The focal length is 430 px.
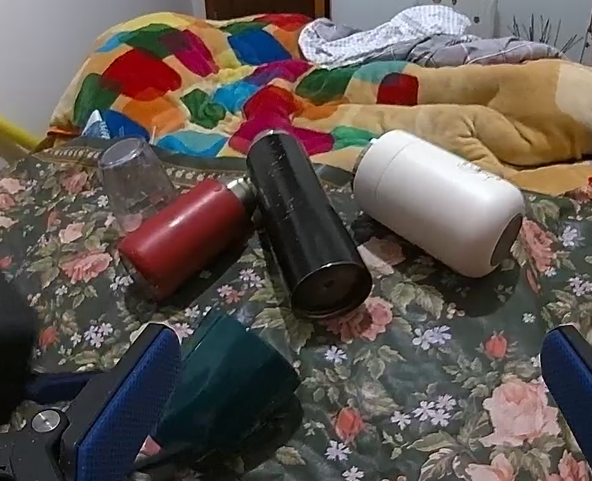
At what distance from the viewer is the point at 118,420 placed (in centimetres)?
8.4

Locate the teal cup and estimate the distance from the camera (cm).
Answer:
(232,376), 22.4 cm

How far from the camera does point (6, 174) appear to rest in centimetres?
69.5

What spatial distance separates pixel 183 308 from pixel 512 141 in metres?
0.544

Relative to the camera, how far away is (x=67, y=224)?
0.445 meters

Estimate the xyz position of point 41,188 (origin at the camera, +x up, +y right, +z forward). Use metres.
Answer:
(0.083, -0.467, 0.675)

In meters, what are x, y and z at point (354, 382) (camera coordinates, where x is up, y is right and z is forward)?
(-0.097, 0.038, 0.277)

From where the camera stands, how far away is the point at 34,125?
145.0 cm

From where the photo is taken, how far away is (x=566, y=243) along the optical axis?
0.390m

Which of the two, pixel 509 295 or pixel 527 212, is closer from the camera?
pixel 509 295

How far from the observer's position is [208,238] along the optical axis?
0.344 meters

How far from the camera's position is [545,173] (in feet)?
1.825

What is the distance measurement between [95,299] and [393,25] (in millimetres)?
944

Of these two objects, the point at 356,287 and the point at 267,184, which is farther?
the point at 267,184

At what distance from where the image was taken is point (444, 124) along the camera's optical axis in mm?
640

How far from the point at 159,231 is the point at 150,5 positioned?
236.1cm

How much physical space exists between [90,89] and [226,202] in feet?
2.101

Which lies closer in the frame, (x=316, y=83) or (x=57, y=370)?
(x=57, y=370)
